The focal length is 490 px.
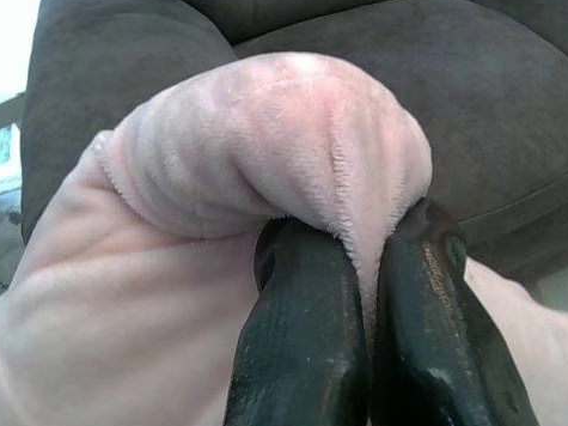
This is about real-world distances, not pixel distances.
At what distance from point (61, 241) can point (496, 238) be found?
57.9 centimetres

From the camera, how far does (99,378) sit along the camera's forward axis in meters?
0.121

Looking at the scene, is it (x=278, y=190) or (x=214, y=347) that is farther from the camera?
(x=214, y=347)

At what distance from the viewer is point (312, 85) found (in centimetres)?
8.0

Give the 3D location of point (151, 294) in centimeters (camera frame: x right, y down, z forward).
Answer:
(-3.2, 2.0, 12.2)

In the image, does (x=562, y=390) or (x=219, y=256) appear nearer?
(x=219, y=256)

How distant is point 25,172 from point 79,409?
0.392m

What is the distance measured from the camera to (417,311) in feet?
0.201

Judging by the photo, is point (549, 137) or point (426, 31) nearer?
point (549, 137)

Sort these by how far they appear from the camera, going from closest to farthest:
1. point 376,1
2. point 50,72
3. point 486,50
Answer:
point 50,72, point 486,50, point 376,1

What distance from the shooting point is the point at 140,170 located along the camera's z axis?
0.380 ft

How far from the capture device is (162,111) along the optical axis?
4.24 inches

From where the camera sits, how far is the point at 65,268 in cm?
12.7

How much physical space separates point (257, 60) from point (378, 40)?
2.395 ft

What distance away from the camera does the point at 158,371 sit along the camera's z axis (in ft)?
0.394

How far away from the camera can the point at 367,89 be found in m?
0.085

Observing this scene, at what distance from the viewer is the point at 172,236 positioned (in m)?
0.122

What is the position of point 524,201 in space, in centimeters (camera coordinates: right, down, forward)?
(30.3, -1.4, 59.1)

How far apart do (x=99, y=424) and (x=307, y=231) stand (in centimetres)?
8.2

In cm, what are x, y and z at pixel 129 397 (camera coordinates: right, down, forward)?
(-3.7, 4.4, 12.0)

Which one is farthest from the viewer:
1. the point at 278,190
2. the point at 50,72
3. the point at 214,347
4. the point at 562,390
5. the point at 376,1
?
the point at 376,1

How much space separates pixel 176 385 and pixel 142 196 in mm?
46

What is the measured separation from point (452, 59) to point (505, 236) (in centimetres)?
27.2
